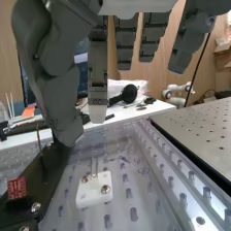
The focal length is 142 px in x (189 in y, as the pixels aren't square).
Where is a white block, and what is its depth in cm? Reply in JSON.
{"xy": [89, 195], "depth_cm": 15.1}
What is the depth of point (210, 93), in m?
2.775
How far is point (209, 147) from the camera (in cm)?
20.4
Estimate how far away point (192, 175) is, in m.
0.158
